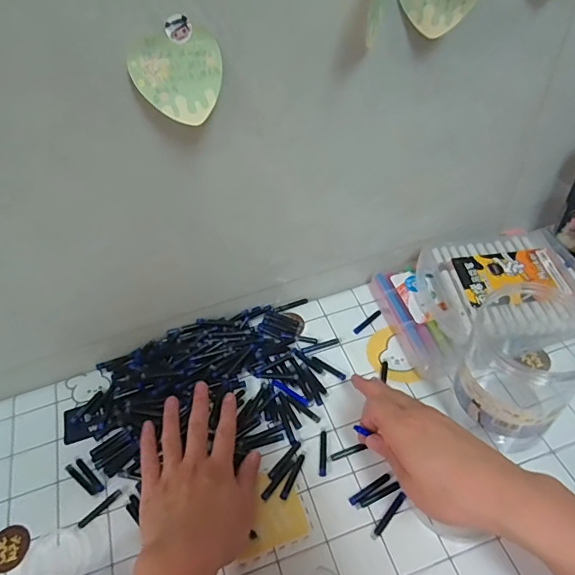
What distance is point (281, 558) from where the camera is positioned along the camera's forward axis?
431 mm

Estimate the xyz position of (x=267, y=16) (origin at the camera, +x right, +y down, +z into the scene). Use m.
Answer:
(-0.016, -0.215, 0.373)

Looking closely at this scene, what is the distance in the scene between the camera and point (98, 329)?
0.559m

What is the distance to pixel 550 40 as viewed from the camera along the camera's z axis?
1.581 feet

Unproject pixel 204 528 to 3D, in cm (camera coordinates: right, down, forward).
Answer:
(-6.5, 18.9, 37.1)

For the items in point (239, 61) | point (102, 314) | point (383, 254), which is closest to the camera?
point (239, 61)

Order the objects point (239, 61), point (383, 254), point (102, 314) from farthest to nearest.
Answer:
1. point (383, 254)
2. point (102, 314)
3. point (239, 61)

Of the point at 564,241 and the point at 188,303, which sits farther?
the point at 564,241

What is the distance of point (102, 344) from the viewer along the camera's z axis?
0.573 meters

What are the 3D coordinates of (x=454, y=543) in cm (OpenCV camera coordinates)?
(15.2, 23.3, 43.3)

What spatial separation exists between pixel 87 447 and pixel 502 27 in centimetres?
60.1

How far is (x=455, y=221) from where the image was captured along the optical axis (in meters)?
0.622

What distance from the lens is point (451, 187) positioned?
1.933 feet

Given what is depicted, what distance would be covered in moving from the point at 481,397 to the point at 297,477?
0.645 ft

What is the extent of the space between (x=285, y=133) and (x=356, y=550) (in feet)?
1.289

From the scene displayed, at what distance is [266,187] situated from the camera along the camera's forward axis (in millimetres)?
490

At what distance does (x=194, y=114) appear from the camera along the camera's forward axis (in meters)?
0.372

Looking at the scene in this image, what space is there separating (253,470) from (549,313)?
1.211ft

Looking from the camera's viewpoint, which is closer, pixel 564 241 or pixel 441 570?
pixel 441 570

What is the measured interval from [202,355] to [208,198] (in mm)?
186

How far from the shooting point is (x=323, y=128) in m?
0.473

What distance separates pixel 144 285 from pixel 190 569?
30.6 centimetres

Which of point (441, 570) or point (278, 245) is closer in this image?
point (441, 570)
